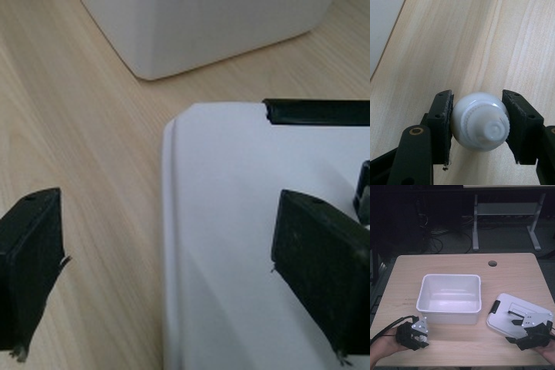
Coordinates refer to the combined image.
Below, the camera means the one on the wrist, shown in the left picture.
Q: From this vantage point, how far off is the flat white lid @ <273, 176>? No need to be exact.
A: about 17 centimeters
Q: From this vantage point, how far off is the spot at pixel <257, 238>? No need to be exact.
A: about 15 centimeters
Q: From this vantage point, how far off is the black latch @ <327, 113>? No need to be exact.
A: about 19 centimeters
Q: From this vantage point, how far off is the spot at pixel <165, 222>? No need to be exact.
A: about 16 centimeters
